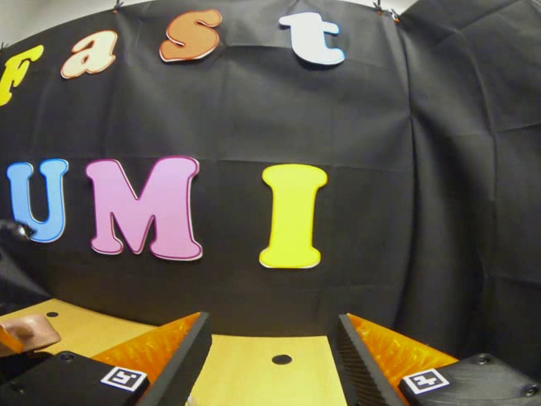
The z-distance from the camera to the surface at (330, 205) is 68 cm.
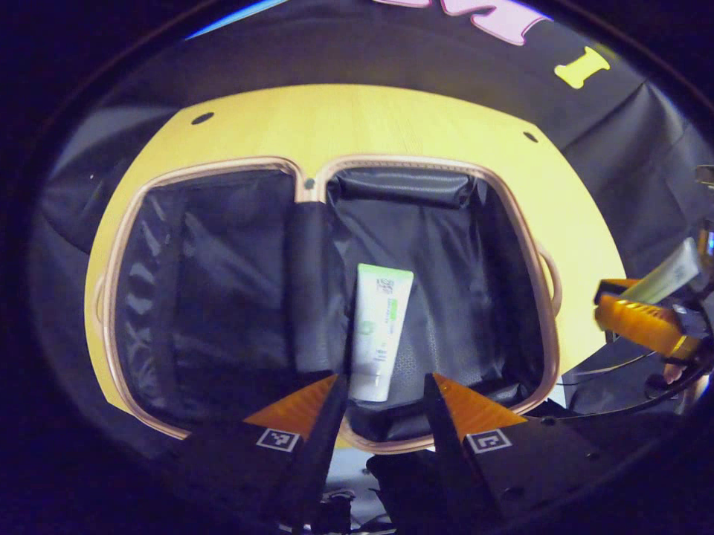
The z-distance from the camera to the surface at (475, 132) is 39 cm.
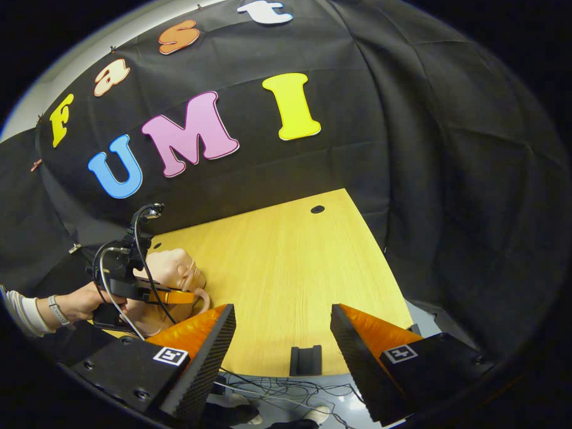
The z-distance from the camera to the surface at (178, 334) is 9 cm.
